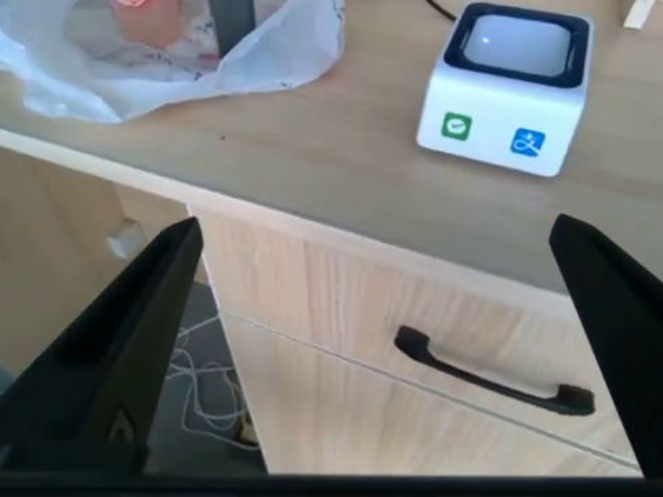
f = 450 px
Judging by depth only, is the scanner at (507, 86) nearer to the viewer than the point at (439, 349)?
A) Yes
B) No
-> A
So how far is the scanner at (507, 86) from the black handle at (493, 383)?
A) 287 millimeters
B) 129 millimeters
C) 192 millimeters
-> C
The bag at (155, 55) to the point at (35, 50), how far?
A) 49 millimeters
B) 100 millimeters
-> B
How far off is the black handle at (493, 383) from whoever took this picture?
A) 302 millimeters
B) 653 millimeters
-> A
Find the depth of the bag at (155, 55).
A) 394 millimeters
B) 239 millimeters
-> A
